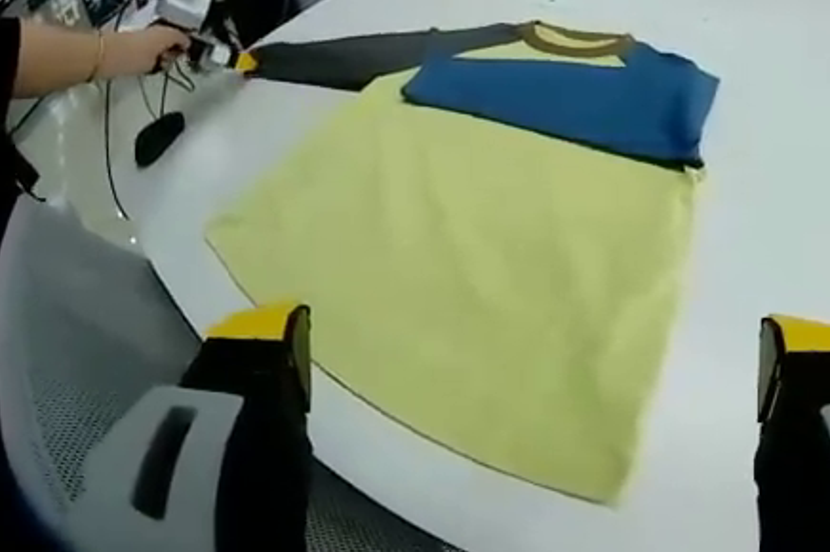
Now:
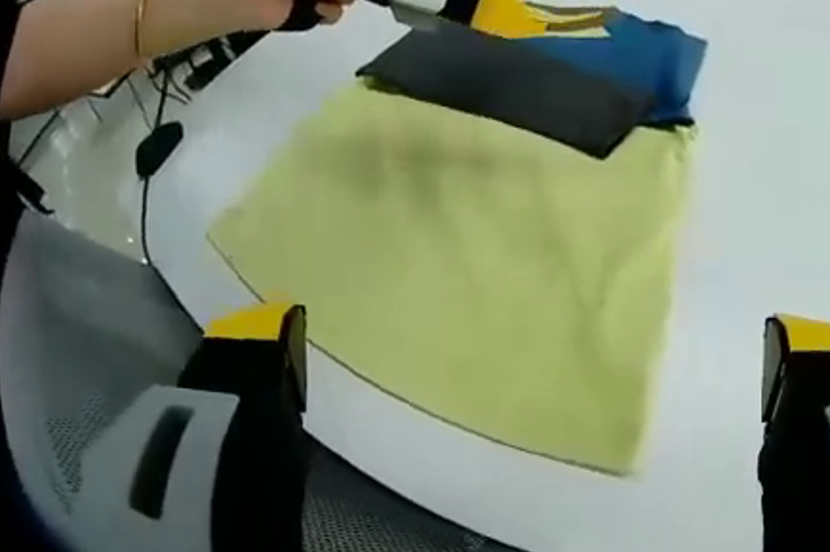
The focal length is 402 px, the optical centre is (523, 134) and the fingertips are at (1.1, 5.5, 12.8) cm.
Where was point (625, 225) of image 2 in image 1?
[628, 264]
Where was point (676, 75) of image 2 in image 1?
[688, 112]
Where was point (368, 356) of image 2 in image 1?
[362, 370]
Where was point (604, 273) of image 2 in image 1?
[603, 309]
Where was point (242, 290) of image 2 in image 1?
[237, 293]
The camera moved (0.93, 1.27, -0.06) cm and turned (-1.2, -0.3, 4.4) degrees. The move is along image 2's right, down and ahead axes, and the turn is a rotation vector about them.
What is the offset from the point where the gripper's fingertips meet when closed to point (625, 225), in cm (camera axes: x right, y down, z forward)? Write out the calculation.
In image 1: (628, 264)
Lens distortion: too large to triangulate
Estimated depth ~ 23.7 cm
Right of the camera ~ 6.2 cm
Down from the camera ~ 5.6 cm
Offset = (right, down, depth) - fingertips = (6.2, 5.6, 23.7) - (1.1, 5.5, 12.8) = (5.1, 0.1, 10.9) cm
If I closed now, would that point be between the fingertips? no
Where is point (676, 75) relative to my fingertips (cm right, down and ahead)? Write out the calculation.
In image 1: (688, 112)
Lens distortion: too large to triangulate
Estimated depth ~ 32.7 cm
Right of the camera ~ 13.2 cm
Down from the camera ~ -5.1 cm
Offset = (right, down, depth) - fingertips = (13.2, -5.1, 32.7) - (1.1, 5.5, 12.8) = (12.1, -10.6, 19.9) cm
If I closed now, would that point be between the fingertips? no
